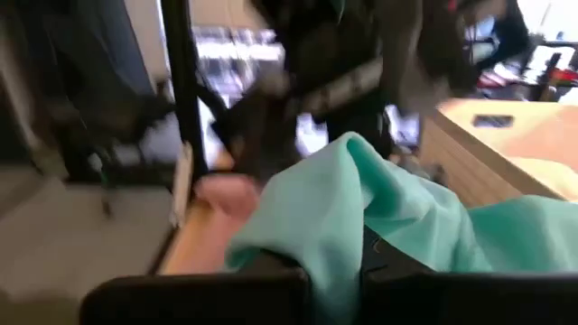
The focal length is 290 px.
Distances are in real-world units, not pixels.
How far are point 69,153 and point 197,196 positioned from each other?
11.00 inches

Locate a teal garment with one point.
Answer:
[362,208]

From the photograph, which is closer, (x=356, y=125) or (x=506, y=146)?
(x=356, y=125)

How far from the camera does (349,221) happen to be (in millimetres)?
80

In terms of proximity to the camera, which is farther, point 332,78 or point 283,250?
point 332,78

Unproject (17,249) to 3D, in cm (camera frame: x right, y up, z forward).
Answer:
(-145.4, -45.8, 153.4)

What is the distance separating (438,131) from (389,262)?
1.608ft

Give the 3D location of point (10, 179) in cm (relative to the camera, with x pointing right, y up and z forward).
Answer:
(-205.2, -11.8, 210.8)

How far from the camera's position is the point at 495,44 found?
0.475 feet

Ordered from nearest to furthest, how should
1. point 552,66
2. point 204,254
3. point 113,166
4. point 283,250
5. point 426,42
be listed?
point 283,250, point 426,42, point 204,254, point 113,166, point 552,66

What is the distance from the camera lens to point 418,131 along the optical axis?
22.00 inches

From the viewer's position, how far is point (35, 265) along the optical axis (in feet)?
4.741

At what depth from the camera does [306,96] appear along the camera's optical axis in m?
0.179

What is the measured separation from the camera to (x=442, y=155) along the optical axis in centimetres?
47.6

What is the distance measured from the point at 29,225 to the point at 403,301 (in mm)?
2294

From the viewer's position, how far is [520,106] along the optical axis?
20.96 inches

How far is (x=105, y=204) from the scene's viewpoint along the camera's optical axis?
188.4cm

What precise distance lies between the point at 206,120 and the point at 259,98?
0.415m
